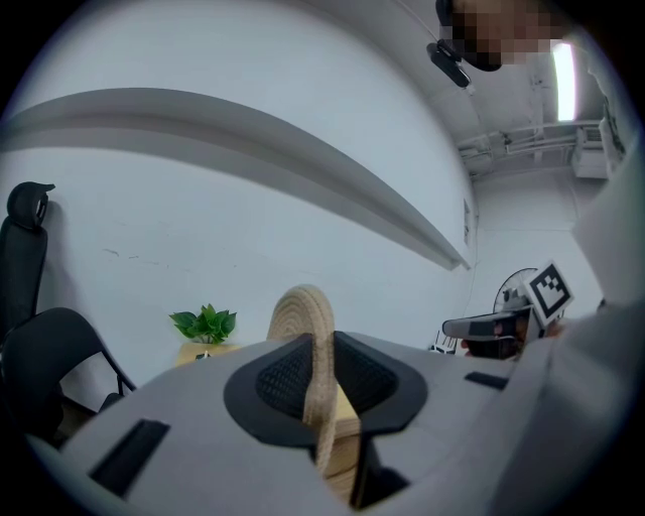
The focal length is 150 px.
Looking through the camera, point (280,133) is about 0.429m away.
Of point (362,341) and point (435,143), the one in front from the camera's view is point (362,341).
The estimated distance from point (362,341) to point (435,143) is 1.807m.
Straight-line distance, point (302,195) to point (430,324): 1.788m.
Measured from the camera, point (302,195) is 0.600m away.
